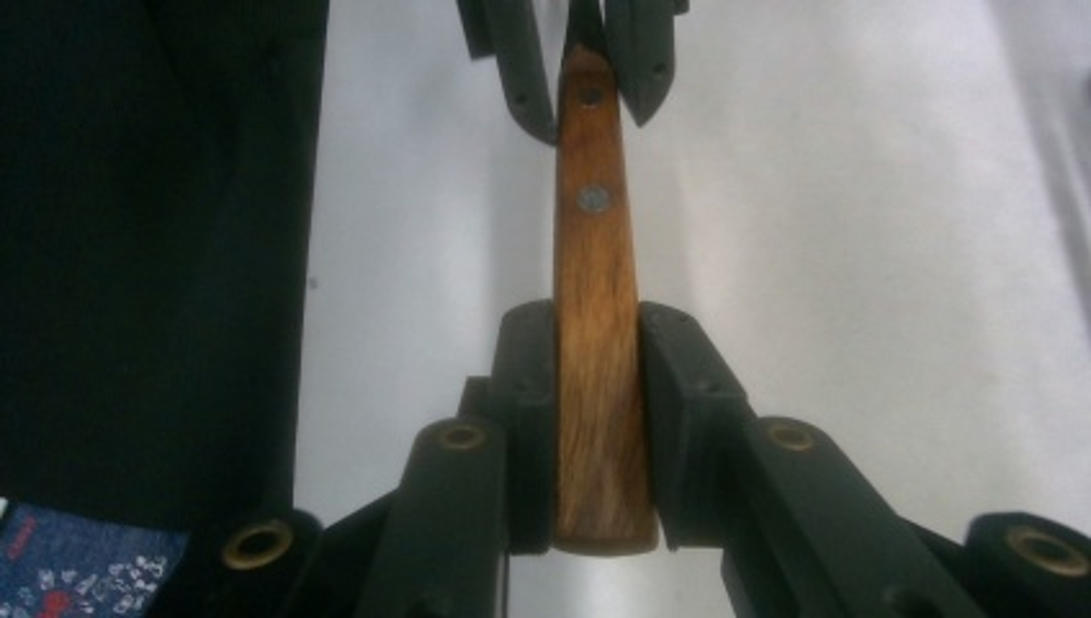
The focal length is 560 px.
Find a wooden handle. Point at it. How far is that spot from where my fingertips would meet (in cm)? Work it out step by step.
Where the fingertips would meet: pixel (588, 341), depth ~ 11.2 cm
Wooden handle: pixel (608, 526), depth ~ 7.4 cm
Ahead = object depth - fingertip depth = 7.4 - 11.2 = -3.8 cm
Right of the fingertips ~ 0.0 cm
Down from the fingertips ~ 2.2 cm
Straight-line distance = sqrt(ahead**2 + right**2 + down**2) = sqrt((-3.8)**2 + 0.0**2 + 2.2**2) = 4.4 cm
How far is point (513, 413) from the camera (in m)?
0.070
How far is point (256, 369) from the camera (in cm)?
16.5
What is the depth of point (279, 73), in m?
0.191
